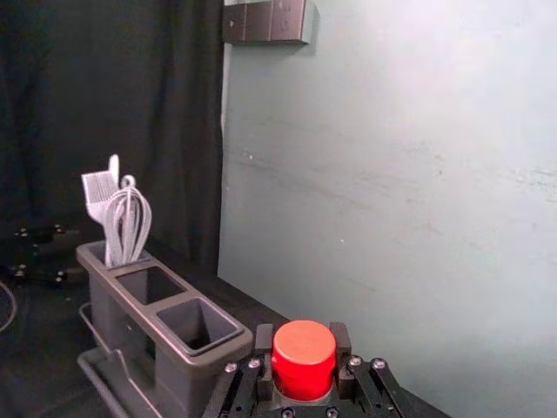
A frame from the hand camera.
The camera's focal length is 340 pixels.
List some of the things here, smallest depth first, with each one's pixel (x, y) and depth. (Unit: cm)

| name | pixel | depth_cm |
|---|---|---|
| gray utensil holder | [143, 312] | 28.3 |
| white whisk | [127, 223] | 37.0 |
| brown wall box | [271, 21] | 79.7 |
| black curtain | [83, 83] | 80.8 |

